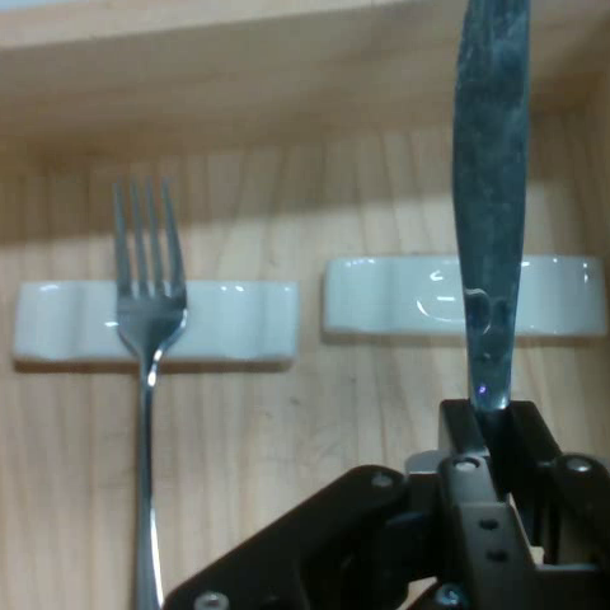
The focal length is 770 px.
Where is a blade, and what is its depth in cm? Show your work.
Pixel: (492, 62)
Opposite edges: (455, 209), (524, 211)
Apparent span = sqrt((524 - 455)^2 + (211 - 209)^2) = 69 px
Real span ≈ 1.5 cm
Depth = focal length * real span / apparent span = 770 * 1.5 / 69 = 16.7 cm
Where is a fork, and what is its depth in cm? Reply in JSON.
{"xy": [153, 310], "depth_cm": 31.5}
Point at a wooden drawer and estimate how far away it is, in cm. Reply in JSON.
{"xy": [294, 120], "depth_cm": 33.1}
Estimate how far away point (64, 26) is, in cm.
26.9
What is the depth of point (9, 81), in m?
0.28
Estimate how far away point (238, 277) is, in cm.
33.2
